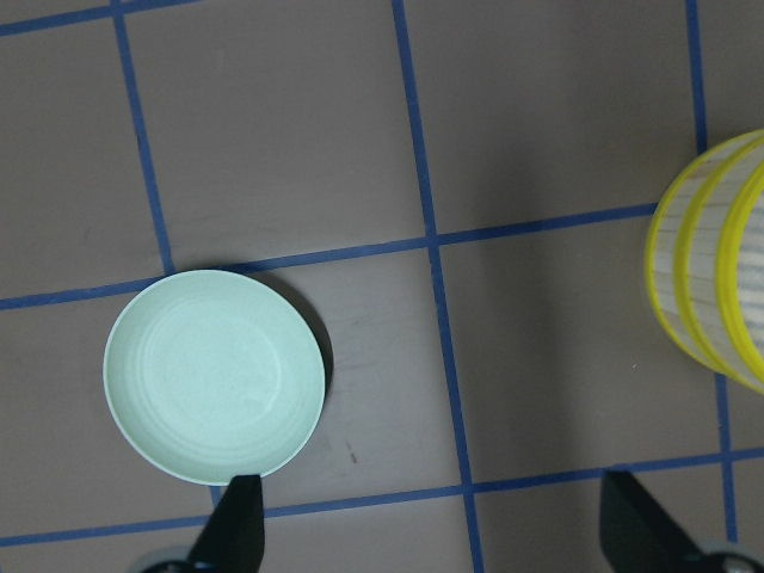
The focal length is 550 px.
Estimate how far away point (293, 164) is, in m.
0.50
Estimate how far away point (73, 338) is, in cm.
52.6
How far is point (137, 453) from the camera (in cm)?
53.9
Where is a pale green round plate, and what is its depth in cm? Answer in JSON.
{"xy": [213, 367], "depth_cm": 52.0}
